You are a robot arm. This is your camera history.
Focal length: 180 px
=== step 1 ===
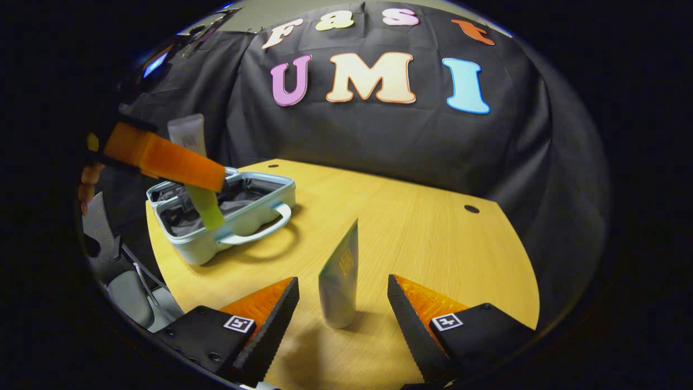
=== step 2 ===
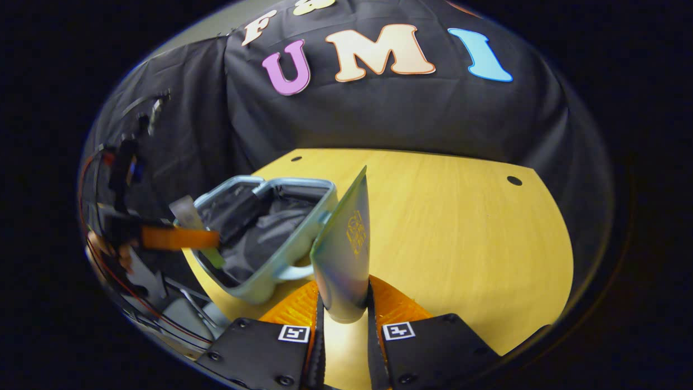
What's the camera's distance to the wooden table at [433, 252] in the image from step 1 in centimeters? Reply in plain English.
The wooden table at [433, 252] in the image from step 1 sits about 32.1 cm away.
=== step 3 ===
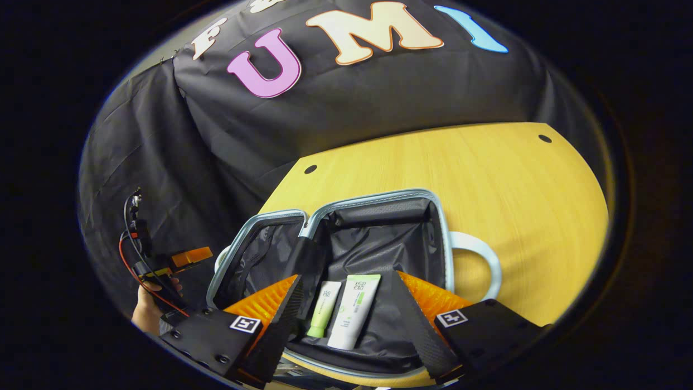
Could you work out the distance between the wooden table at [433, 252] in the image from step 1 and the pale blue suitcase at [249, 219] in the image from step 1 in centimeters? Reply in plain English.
Somewhere around 38.0 cm.
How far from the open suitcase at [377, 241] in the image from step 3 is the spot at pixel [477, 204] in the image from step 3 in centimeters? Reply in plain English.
Straight line: 22.2 cm.
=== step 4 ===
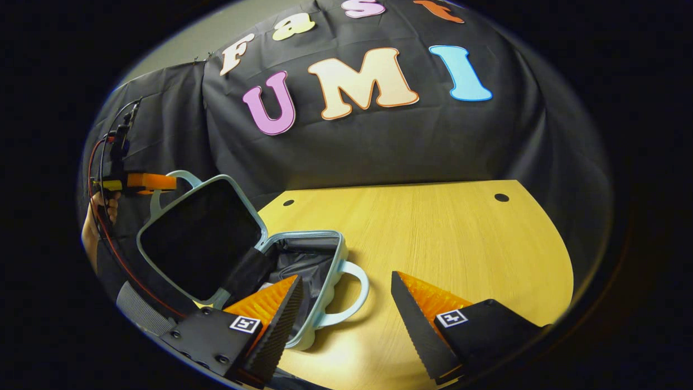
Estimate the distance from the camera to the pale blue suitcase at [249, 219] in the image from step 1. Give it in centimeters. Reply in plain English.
Depth: 31.3 cm.
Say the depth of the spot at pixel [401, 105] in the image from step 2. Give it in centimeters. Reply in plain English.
The camera is 55.5 cm from the spot at pixel [401, 105] in the image from step 2.
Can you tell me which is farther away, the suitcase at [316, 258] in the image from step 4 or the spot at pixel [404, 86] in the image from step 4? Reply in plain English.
That's the spot at pixel [404, 86] in the image from step 4.
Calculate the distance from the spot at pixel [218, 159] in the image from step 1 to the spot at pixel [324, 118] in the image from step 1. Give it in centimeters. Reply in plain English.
approx 71.9 cm
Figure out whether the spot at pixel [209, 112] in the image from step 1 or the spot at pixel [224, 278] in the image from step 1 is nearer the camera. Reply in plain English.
Pretty sure it's the spot at pixel [224, 278] in the image from step 1.
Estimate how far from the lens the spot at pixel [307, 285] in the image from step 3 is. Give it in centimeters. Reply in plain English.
I'd estimate 23.5 cm.
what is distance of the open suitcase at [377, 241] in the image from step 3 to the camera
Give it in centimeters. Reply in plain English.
Looks like 30.3 cm.
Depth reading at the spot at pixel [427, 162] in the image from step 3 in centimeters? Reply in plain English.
Approximately 44.3 cm.
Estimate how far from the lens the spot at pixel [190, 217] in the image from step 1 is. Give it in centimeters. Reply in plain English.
Its depth is about 33.1 cm.
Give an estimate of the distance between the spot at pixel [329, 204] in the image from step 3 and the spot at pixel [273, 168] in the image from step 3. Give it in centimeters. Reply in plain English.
57.4 cm or so.
